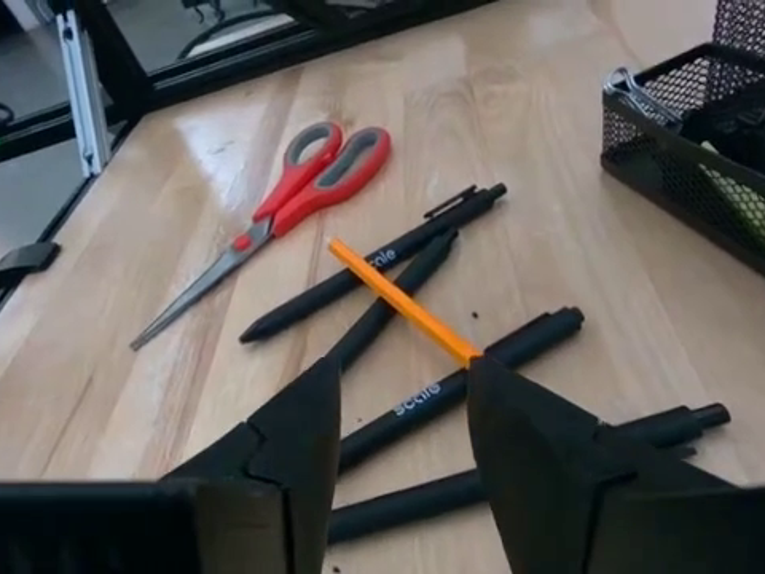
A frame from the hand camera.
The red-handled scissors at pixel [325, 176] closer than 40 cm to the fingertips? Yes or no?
yes
